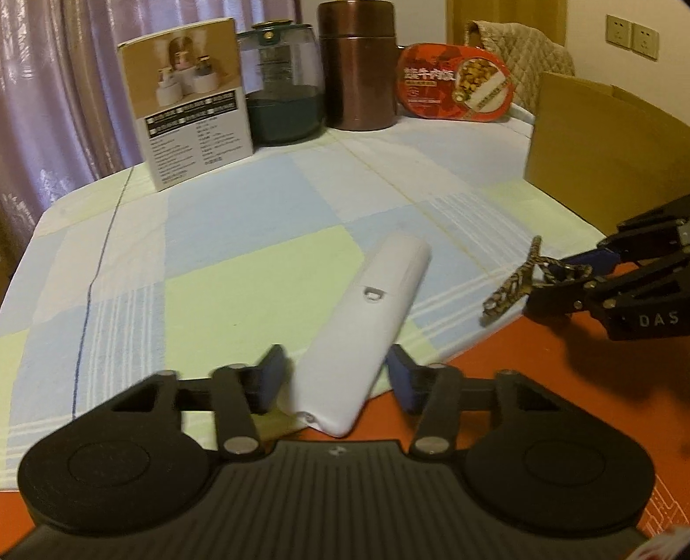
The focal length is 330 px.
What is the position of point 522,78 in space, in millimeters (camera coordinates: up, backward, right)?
(446, -547, 402)

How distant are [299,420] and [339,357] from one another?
0.038 meters

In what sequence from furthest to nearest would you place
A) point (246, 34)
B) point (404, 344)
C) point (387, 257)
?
point (246, 34) > point (387, 257) > point (404, 344)

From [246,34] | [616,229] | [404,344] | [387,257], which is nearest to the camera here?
[404,344]

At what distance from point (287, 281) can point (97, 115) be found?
46.16 inches

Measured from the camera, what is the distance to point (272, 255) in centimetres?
23.9

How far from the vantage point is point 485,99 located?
0.449 meters

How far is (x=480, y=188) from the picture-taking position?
0.305 meters

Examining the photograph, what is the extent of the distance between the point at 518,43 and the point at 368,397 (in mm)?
765

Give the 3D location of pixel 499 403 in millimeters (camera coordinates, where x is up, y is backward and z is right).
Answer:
(-33, -76, 41)

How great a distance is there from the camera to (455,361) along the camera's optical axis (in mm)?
171

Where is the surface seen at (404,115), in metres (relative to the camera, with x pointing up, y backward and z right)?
(0.271, -0.485, 0.100)

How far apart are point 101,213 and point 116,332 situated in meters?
0.213

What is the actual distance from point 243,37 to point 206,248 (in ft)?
0.887

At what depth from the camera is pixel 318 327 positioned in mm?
191

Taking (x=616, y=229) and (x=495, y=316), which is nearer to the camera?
(x=495, y=316)

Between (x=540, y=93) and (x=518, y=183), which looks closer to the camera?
(x=540, y=93)

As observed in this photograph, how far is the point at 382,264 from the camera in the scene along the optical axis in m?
0.202

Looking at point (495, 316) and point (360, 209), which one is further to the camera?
point (360, 209)

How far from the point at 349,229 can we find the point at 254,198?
4.25 inches

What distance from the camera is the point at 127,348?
17.8cm

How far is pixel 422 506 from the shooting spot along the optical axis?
0.045m

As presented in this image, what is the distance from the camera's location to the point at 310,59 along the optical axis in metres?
0.360
